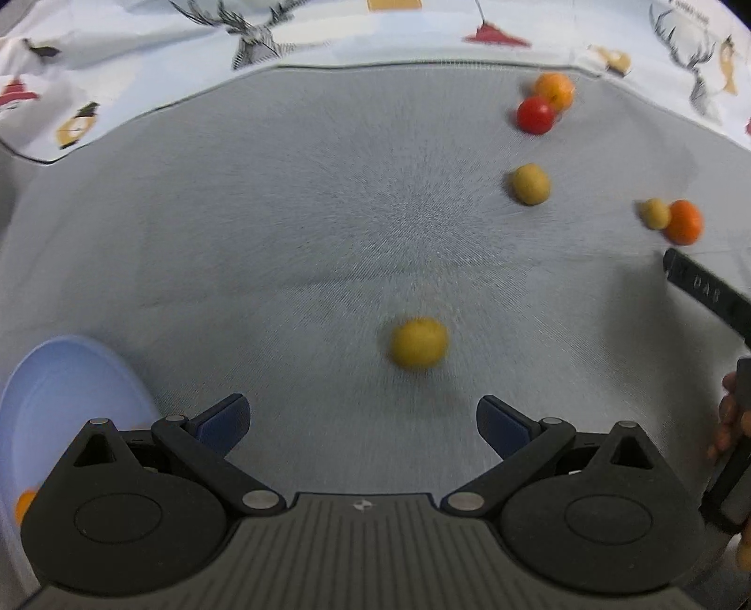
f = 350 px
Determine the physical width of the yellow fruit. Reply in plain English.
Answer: About 2.9 centimetres.
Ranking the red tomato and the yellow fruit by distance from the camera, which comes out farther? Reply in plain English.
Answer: The red tomato is farther.
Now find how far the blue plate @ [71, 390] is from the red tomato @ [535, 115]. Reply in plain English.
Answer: It comes to 37.3 centimetres.
